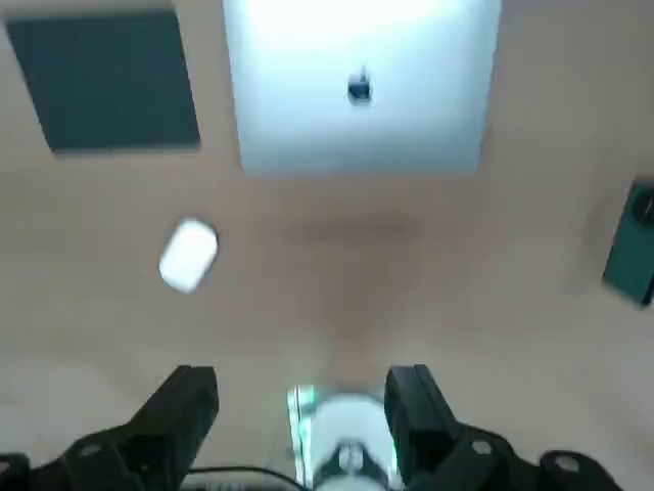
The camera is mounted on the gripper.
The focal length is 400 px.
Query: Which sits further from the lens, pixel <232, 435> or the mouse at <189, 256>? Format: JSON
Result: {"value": "pixel <232, 435>"}
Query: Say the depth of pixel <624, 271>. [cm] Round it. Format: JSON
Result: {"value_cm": 54}
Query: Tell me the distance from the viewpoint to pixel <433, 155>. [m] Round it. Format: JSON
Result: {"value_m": 0.50}
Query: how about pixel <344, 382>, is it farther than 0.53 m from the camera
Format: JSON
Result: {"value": true}
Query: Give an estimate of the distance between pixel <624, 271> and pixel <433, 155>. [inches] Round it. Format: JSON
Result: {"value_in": 12}
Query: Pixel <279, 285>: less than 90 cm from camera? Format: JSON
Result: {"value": true}
